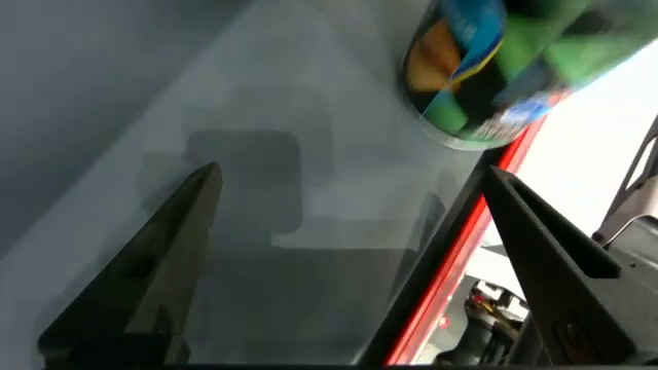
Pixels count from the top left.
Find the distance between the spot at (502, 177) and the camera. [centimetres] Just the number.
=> 11.7
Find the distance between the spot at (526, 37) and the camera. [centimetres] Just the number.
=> 9.5
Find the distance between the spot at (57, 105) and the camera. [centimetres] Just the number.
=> 15.2
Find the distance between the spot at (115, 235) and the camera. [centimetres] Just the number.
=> 13.7
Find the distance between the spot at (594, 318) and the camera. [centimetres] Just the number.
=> 7.5
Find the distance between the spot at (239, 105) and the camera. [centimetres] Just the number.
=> 15.6
